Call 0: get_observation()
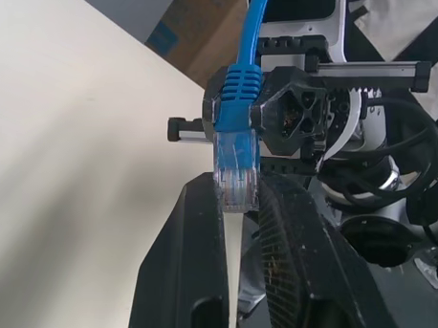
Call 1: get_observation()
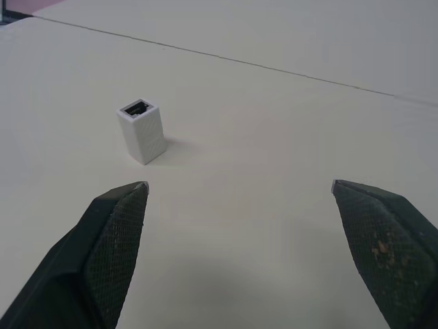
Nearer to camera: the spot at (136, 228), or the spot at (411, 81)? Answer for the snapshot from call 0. spot at (411, 81)
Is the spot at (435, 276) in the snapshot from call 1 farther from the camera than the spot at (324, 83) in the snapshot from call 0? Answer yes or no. no
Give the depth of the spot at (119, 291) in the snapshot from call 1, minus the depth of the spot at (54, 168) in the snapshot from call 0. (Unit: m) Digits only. -0.204
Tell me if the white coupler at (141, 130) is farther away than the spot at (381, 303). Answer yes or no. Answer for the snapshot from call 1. yes
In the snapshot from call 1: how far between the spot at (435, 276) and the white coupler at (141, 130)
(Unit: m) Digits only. 0.156
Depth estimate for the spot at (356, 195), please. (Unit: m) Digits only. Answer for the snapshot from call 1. 0.084
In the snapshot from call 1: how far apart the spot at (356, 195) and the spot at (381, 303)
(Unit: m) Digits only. 0.030
